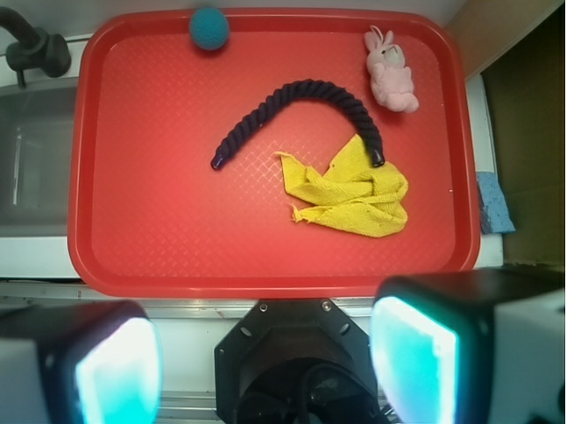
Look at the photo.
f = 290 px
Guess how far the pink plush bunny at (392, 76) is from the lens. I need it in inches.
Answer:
That's 11.1 in.
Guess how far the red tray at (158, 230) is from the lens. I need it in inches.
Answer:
That's 11.6 in.
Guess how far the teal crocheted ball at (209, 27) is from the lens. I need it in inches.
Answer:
That's 11.3 in.
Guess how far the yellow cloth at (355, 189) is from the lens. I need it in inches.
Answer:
That's 10.8 in.
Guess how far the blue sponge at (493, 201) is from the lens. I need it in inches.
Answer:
That's 11.7 in.
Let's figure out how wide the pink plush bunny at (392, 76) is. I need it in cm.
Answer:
About 3.7 cm, judging by the image.
